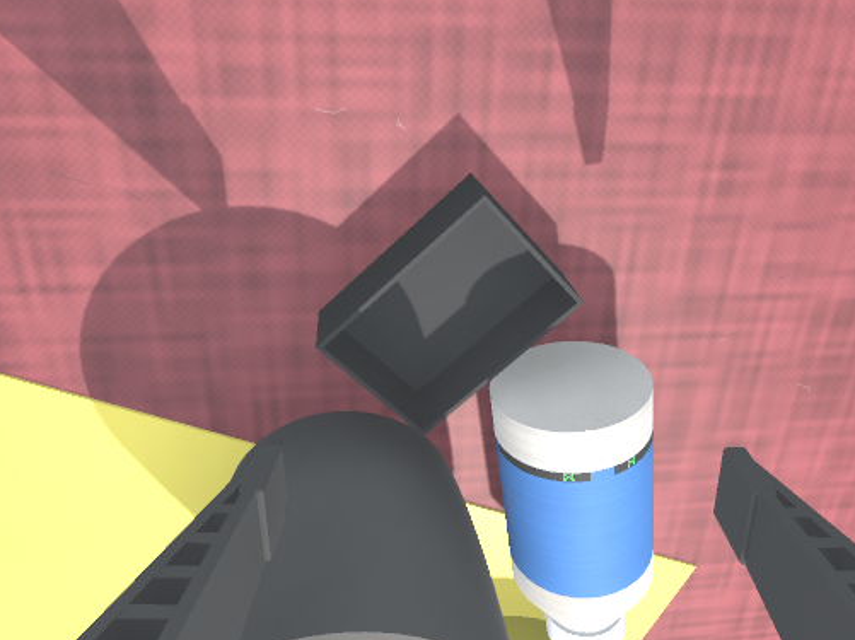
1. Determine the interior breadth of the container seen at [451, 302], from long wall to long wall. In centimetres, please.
4cm
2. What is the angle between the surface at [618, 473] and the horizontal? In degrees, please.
16 deg
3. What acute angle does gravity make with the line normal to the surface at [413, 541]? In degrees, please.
88 deg
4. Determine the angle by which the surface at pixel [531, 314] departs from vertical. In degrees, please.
0 deg
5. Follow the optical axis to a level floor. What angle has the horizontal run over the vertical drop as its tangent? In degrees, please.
28 deg
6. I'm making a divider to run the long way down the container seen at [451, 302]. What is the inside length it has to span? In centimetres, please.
6cm
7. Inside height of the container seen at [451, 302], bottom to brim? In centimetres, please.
2cm
